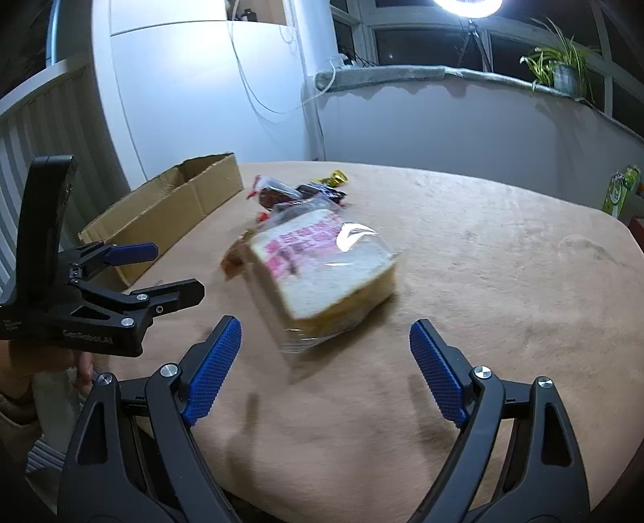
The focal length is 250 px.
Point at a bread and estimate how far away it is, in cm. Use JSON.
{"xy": [327, 269], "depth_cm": 15.7}
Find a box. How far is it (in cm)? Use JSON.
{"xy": [159, 211], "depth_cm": 24.8}
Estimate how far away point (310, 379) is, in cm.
13.3
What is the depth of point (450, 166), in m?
0.666
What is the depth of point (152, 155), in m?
0.360
